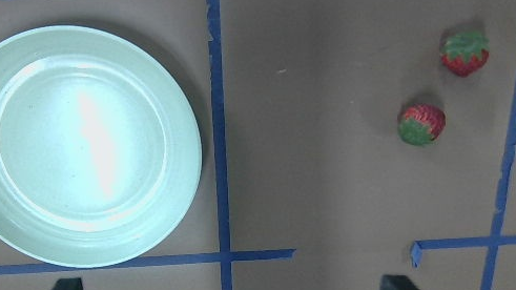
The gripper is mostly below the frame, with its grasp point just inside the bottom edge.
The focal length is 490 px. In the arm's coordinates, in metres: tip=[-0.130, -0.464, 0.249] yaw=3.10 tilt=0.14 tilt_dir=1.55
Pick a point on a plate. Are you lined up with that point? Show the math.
Plate: at (74, 141)
Where the gripper would land: (215, 112)
Error right in the image ≈ -0.114 m
Error up in the image ≈ -0.021 m
Image right, in the arm's axes = (cos(yaw), sin(yaw)) = (cos(3.10), sin(3.10)) = (-0.999, 0.042)
Image up, in the arm's axes = (-sin(yaw), cos(yaw)) = (-0.042, -0.999)
Move = error right × image right + error up × image up = -0.114 × (-0.999, 0.042) + (-0.021) × (-0.042, -0.999) = (0.115, 0.016) m
Goal = tip + move = (-0.130, -0.464) + (0.115, 0.016) = (-0.015, -0.448) m
Distance to move = √(0.115² + 0.016²) = 0.116 m
Lined up (within 0.02 m)? 0.116 ≥ 0.02, so no
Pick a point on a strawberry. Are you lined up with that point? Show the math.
Strawberry: at (463, 49)
Where the gripper would land: (215, 112)
Error right in the image ≈ 0.177 m
Error up in the image ≈ 0.048 m
Image right, in the arm's axes = (cos(yaw), sin(yaw)) = (cos(3.10), sin(3.10)) = (-0.999, 0.042)
Image up, in the arm's axes = (-sin(yaw), cos(yaw)) = (-0.042, -0.999)
Move = error right × image right + error up × image up = 0.177 × (-0.999, 0.042) + 0.048 × (-0.042, -0.999) = (-0.179, -0.041) m
Goal = tip + move = (-0.130, -0.464) + (-0.179, -0.041) = (-0.309, -0.505) m
Distance to move = √((-0.179)² + (-0.041)²) = 0.184 m
Lined up (within 0.02 m)? 0.184 ≥ 0.02, so no
